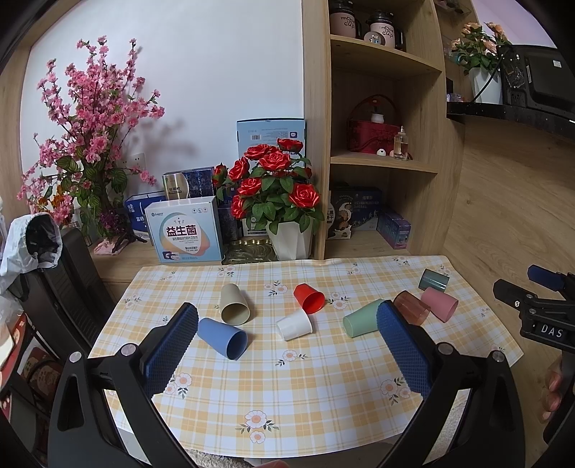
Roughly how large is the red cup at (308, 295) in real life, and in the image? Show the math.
Physical size ≈ 8.5 cm
Endpoints: (301, 283), (318, 310)
Apparent size = √((318 − 301)² + (310 − 283)²) = 32 px
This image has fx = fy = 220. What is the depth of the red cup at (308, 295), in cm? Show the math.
Depth = focal length × physical size ÷ apparent size = 220 × 8.5 ÷ 32 = 58.4 cm
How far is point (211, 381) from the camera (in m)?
0.368
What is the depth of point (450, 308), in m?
0.479
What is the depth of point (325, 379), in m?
0.377
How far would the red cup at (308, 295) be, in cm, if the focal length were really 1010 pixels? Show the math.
Depth = focal length × physical size ÷ apparent size = 1010 × 8.5 ÷ 32 = 268.3 cm
